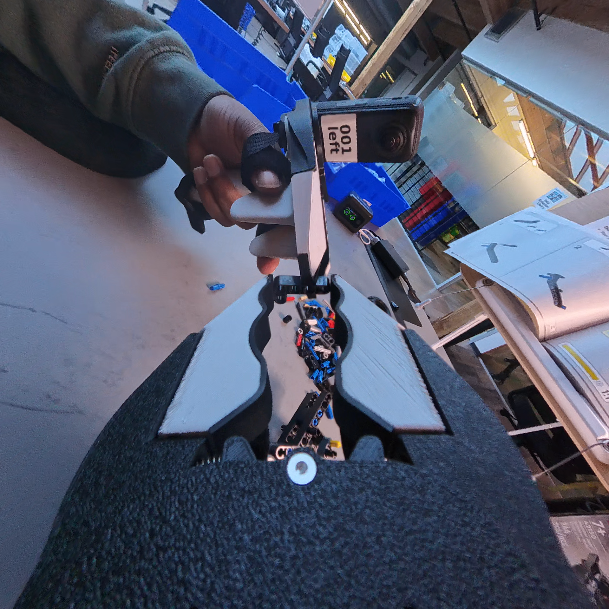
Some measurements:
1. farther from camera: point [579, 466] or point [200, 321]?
point [579, 466]
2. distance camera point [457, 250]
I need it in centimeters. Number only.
37.6
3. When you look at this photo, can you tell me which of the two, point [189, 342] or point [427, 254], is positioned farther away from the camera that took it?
point [427, 254]
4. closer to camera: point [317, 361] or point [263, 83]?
point [317, 361]
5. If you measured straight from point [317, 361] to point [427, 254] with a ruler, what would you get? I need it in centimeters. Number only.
529.4
